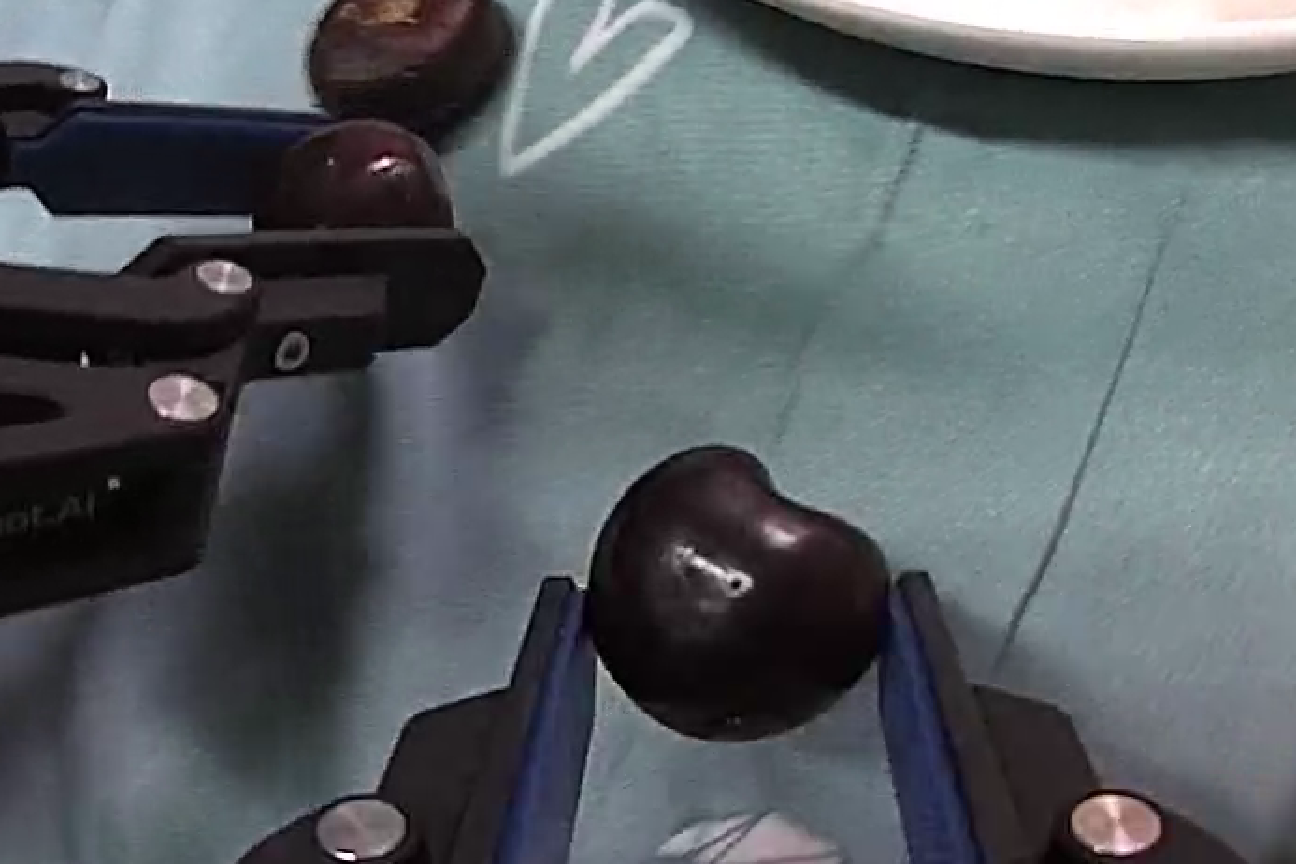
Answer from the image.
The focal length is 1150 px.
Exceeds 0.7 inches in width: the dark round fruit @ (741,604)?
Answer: yep
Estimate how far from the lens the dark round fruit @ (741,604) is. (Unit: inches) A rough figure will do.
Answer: 4
